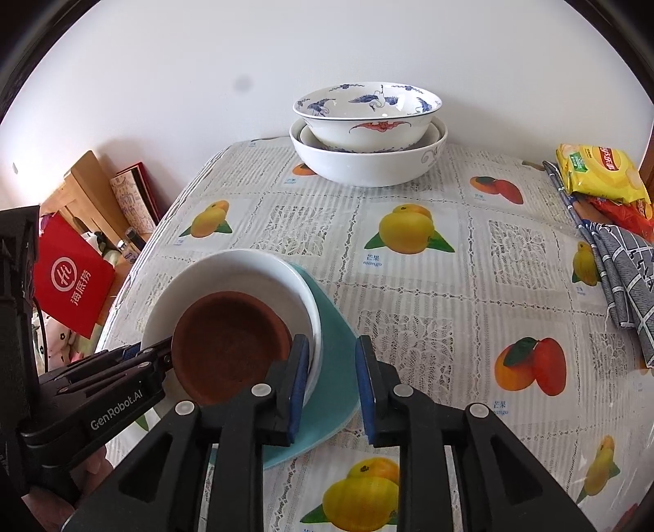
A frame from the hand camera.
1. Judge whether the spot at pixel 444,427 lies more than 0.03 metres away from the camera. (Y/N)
Y
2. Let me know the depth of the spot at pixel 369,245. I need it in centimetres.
roughly 23.9 centimetres
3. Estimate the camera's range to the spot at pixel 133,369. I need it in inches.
roughly 3.5 inches
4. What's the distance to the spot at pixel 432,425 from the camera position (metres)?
roughly 0.060 metres
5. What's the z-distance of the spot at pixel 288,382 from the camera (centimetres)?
roughly 8.2 centimetres
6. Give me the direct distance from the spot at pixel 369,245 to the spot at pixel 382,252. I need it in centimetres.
roughly 1.4 centimetres
